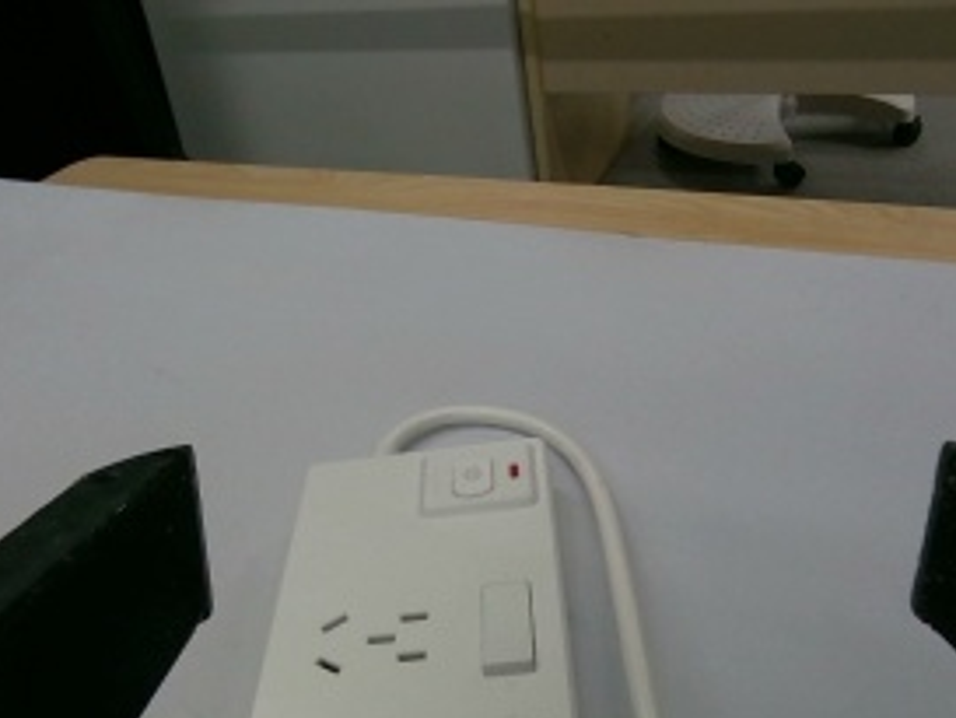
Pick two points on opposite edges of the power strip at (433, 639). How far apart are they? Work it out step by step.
Actual span ≈ 8.3 cm
Edges: (271, 639), (565, 639)
Span in the image = 565 − 271 = 294 px
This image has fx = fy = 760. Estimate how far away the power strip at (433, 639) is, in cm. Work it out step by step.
Depth = focal length × actual span / span in the image = 760 × 8.3 / 294 = 21.5 cm
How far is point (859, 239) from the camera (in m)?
0.412
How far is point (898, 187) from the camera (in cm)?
164.8
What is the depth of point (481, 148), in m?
1.533
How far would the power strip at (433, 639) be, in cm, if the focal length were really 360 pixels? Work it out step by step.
Depth = focal length × actual span / span in the image = 360 × 8.3 / 294 = 10.2 cm
